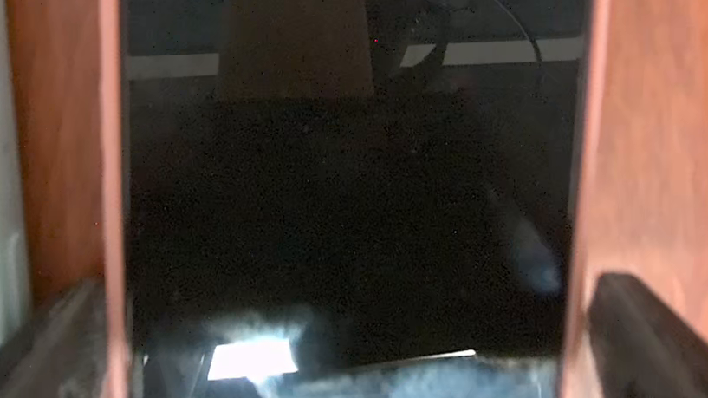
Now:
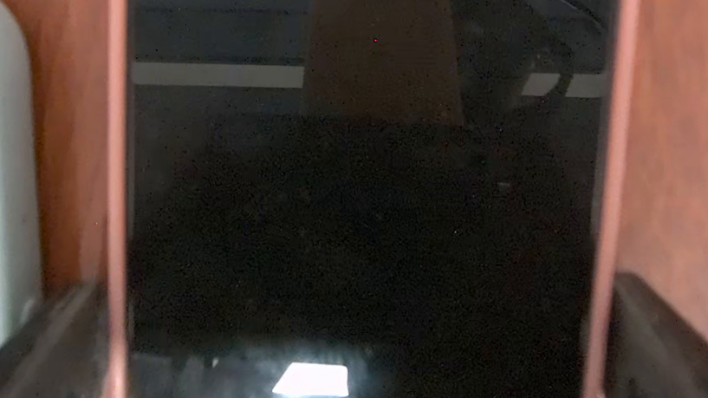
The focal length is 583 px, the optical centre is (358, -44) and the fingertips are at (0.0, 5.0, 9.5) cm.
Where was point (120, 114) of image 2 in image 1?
[113, 58]
